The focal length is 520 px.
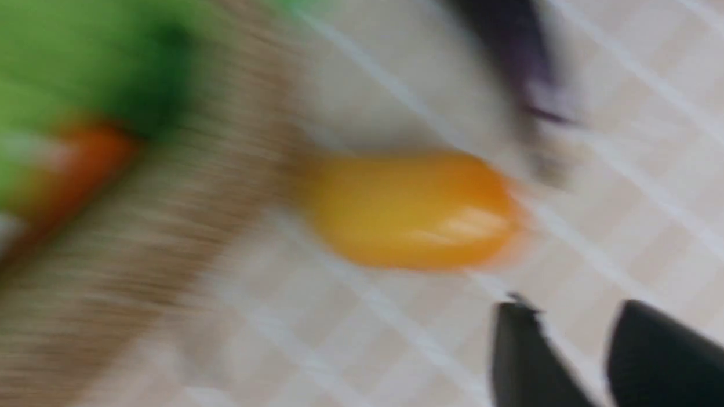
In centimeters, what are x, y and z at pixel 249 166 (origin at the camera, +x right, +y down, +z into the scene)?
(-4.3, -1.4, 20.3)

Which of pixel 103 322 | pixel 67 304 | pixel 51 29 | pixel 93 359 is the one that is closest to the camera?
pixel 67 304

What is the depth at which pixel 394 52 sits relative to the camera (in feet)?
1.024

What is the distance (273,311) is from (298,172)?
8.2cm

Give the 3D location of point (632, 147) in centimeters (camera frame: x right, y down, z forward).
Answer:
(15.4, -3.2, 29.8)

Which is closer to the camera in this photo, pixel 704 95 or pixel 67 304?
pixel 67 304

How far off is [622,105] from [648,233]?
0.074m

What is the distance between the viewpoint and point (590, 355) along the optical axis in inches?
11.42

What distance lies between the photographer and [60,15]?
26.9 centimetres

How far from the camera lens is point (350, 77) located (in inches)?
12.28

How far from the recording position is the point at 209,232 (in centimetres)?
22.6

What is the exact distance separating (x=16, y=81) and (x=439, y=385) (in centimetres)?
27.6

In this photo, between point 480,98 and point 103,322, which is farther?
point 480,98

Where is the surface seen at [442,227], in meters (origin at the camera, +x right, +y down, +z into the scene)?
(0.038, 0.011, 0.246)

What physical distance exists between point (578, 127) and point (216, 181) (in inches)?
8.31

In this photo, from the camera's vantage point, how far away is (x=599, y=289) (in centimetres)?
29.3

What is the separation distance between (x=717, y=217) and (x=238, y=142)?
0.266 meters

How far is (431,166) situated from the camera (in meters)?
0.256

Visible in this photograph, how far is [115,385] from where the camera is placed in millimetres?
296

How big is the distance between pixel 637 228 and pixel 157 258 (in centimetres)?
25.1

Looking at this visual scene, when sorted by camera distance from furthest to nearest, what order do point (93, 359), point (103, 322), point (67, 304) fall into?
point (93, 359), point (103, 322), point (67, 304)

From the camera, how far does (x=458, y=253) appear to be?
0.825ft

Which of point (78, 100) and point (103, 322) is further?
point (78, 100)
